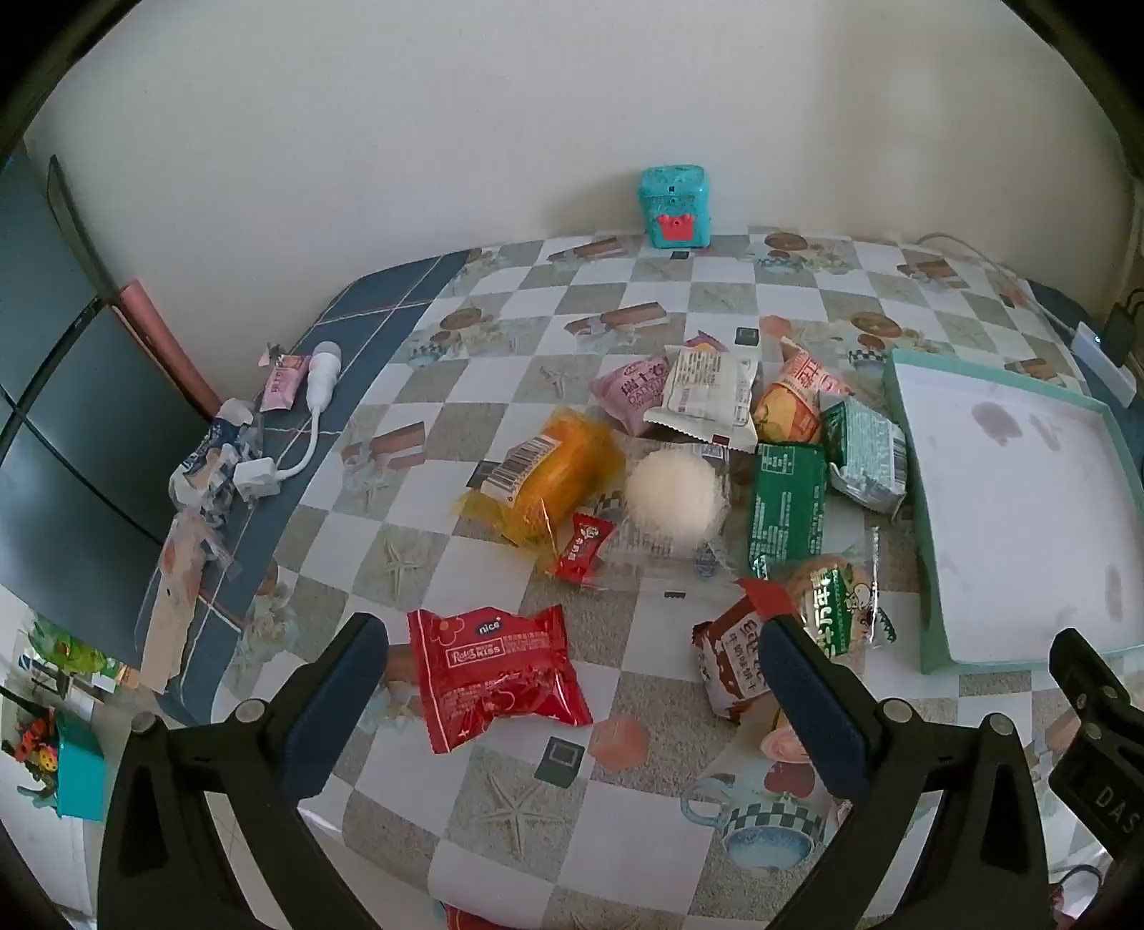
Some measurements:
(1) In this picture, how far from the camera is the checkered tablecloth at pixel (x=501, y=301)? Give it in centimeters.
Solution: 45.9 centimeters
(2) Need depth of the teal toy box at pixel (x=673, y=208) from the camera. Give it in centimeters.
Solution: 39.8 centimeters
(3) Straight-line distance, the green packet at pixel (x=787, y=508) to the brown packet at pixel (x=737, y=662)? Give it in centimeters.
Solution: 9.1 centimeters
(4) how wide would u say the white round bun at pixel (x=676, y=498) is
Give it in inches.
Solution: 2.2 inches
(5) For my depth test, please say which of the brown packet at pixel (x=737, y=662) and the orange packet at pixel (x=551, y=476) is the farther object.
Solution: The orange packet
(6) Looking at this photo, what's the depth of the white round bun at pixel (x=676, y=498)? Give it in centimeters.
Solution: 22.3 centimeters
